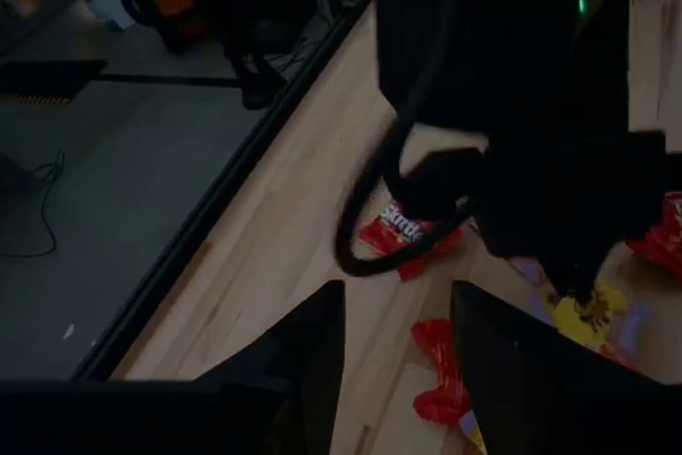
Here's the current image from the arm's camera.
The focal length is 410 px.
[request] what's the in-plane offset to the red wrapper at x=442, y=405 from the tool tip's line
Answer in cm. No need to be exact. Return JSON. Use signs: + is right and up.
[reply] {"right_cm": 4, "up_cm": -14}
[request] From the jaws, how far left or right is the red candy packet at x=675, y=245? Answer in cm. No need to be exact. Return JSON. Count right as positive.
[reply] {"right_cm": 20}
[request] How far forward along the tool axis does the red wrapper at x=442, y=405 sit relative to the gripper's fingertips? Answer in cm. No need to be exact. Return JSON.
[reply] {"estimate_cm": 11}
[request] How much does the wrist need to advance for the fingertips to be even with the red candy packet at x=675, y=245? Answer in cm. No need to be exact. Return JSON.
[reply] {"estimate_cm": 16}
